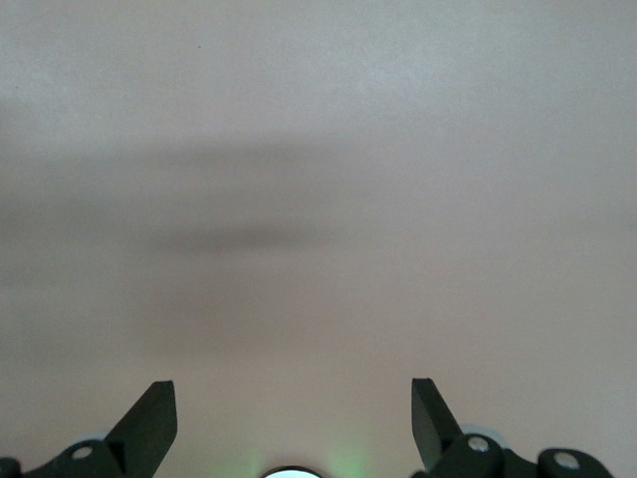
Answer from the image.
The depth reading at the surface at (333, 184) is 53.6 centimeters.
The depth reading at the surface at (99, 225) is 55.8 centimeters.
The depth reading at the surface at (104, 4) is 46.9 centimeters.
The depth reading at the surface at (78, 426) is 67.3 centimeters.
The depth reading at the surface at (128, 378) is 63.8 centimeters.
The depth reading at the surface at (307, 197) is 54.2 centimeters.
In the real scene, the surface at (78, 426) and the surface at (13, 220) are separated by 36.3 centimeters, point to point.
